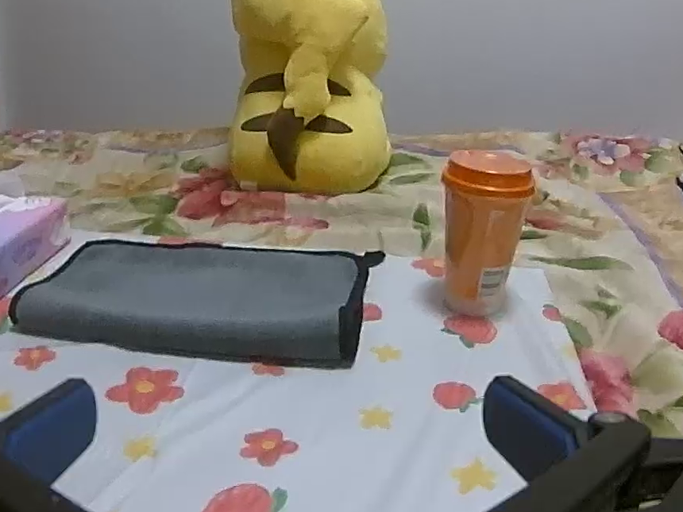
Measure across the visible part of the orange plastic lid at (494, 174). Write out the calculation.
Physical size ≈ 7.7 cm
Opposite edges: (443, 169), (534, 178)
Apparent size = sqrt((534 - 443)^2 + (178 - 169)^2) = 91 px
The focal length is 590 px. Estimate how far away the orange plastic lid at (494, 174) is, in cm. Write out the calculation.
Depth = focal length * physical size / apparent size = 590 * 7.7 / 91 = 49.9 cm
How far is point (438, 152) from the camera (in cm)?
101.3
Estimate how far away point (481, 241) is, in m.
0.477
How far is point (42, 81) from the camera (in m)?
1.939
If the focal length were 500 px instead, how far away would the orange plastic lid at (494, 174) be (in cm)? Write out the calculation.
Depth = focal length * physical size / apparent size = 500 * 7.7 / 91 = 42.3 cm
